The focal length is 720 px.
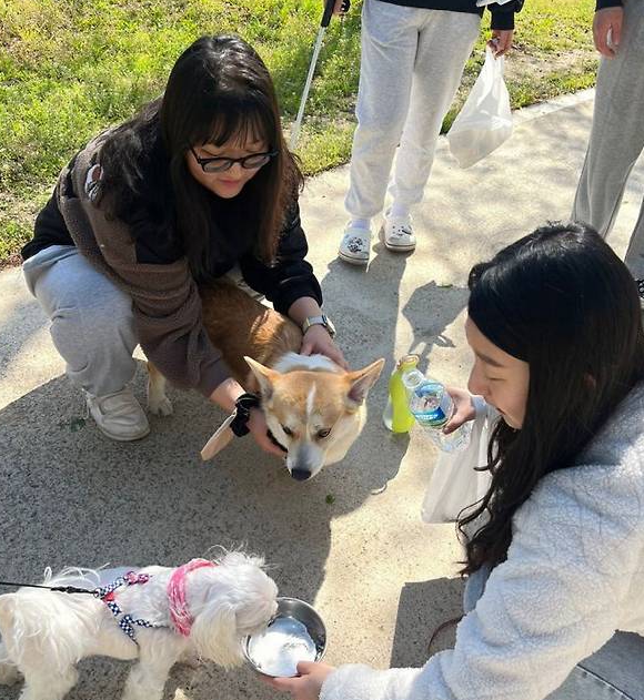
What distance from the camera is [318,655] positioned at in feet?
6.64

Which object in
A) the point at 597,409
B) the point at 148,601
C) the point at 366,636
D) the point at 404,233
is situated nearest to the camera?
the point at 597,409

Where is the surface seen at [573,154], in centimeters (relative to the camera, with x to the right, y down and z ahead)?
(180, -140, 518)

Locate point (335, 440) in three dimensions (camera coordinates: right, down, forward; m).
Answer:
(0.05, 0.34, 2.70)

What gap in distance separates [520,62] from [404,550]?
17.7 ft

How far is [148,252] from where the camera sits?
246 centimetres

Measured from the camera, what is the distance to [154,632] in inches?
70.0

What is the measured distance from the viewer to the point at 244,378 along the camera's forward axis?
285cm

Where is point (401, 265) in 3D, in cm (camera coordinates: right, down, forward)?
(44, -47, 403)

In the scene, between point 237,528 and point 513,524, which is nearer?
point 513,524

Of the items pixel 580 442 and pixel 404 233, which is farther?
pixel 404 233

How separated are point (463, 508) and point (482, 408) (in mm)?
356

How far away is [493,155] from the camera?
16.7 feet

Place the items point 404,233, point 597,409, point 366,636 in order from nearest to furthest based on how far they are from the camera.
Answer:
point 597,409, point 366,636, point 404,233

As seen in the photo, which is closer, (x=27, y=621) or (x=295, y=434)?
(x=27, y=621)

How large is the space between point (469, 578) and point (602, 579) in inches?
28.8

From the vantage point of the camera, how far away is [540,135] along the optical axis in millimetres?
5380

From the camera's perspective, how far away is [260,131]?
7.47ft

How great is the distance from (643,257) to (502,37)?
4.42ft

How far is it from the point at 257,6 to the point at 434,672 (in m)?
6.40

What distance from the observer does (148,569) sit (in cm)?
194

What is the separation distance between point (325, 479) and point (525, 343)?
1566 millimetres

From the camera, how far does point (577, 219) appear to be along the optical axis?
3.75 metres
